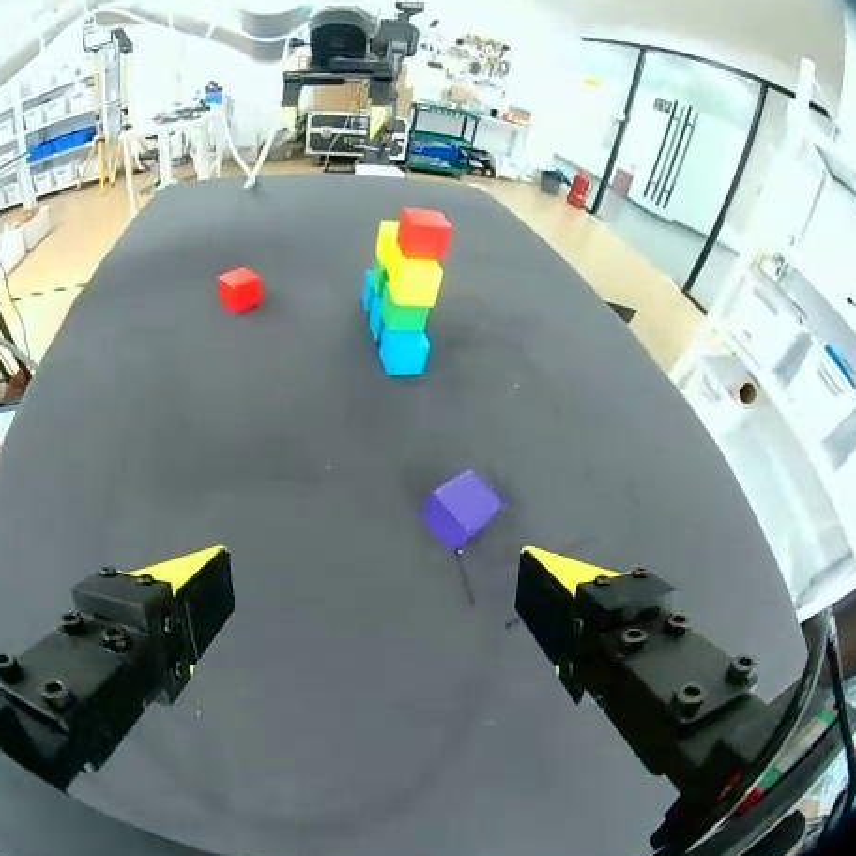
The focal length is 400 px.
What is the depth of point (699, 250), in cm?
252.5
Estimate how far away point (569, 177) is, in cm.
374.2
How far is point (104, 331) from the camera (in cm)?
30.7
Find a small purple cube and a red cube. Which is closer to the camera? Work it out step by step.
Small purple cube: at (462, 504), depth ≈ 21.1 cm
Red cube: at (425, 231), depth ≈ 25.4 cm
Depths: 21.1 < 25.4
Closer: small purple cube
